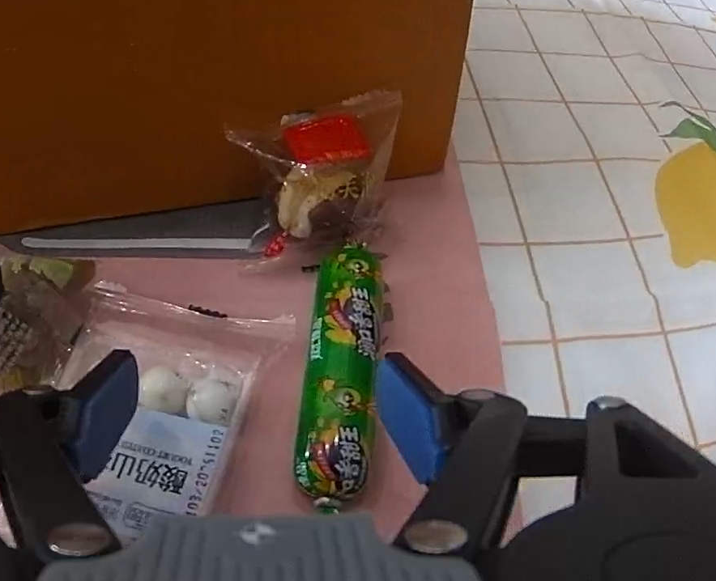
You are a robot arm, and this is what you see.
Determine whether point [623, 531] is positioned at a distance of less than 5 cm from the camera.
nope

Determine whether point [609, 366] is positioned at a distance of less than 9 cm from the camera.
nope

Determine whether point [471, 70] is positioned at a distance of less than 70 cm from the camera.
yep

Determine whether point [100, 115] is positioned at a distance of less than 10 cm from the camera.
nope

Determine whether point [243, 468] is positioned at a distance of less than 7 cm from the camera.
nope

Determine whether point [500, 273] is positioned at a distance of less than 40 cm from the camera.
yep

